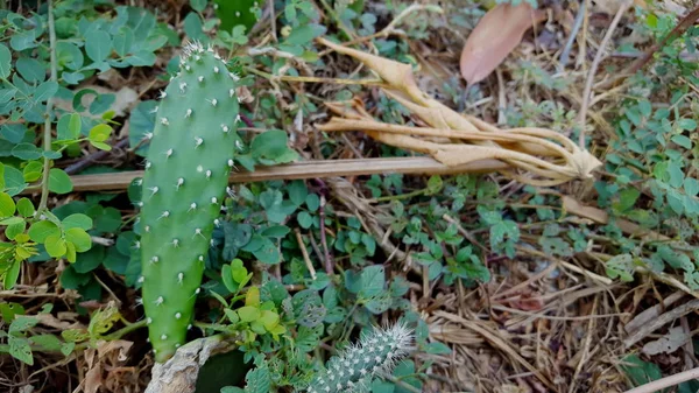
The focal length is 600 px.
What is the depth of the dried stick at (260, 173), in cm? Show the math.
Opposite edges: (70, 182), (500, 161)
Real size ≈ 30.4 cm
Size in pixels = √((500 - 70)² + (182 - 161)²) = 431 px
Depth = focal length · real size / size in pixels = 600 · 30.4 / 431 = 42.3 cm
